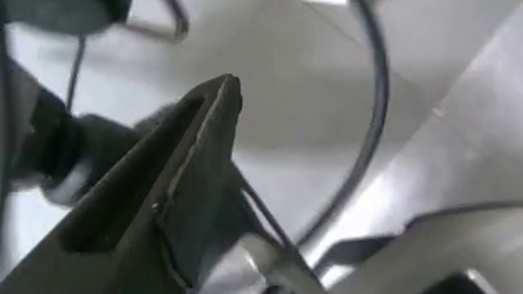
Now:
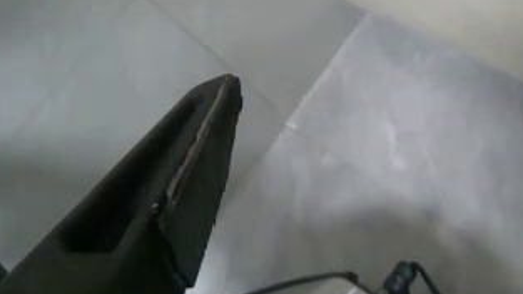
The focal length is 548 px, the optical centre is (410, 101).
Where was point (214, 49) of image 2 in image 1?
[353, 33]
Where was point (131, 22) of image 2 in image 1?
[267, 9]
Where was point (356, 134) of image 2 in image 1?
[501, 126]
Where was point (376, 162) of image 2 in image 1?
[519, 160]
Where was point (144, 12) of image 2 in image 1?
out of view
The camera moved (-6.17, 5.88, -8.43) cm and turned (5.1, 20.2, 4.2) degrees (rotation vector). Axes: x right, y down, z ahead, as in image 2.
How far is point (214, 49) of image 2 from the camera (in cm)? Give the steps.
Match in image 1: (353, 33)
Lens distortion: small
With the camera's turn undone = (353, 33) rotated by (-5.1, -20.2, -4.2) degrees = (139, 90)
Shift in x = 139 - 214 = -75 px
Pixels from centre = 139 - 410 = -271 px
Depth = (focal length * move right - pixels from centre * move ahead) / shift = (548 * (-6.17) - (-271) * (-8.43)) / (-75) = (-3381.16 - 2284.53) / (-75) = -5665.69 / (-75) = 75.5 cm
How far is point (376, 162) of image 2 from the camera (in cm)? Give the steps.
Match in image 1: (519, 160)
Lens distortion: small
With the camera's turn undone = (519, 160) rotated by (-5.1, -20.2, -4.2) degrees = (330, 209)
Shift in y = 209 - 162 = 47 px
Pixels from centre = 209 - 101 = 108 px
Depth = (focal length * move down - pixels from centre * move ahead) / shift = (548 * 5.88 - 108 * (-8.43)) / 47 = (3222.24 - (-910.44)) / 47 = 4132.68 / 47 = 87.9 cm
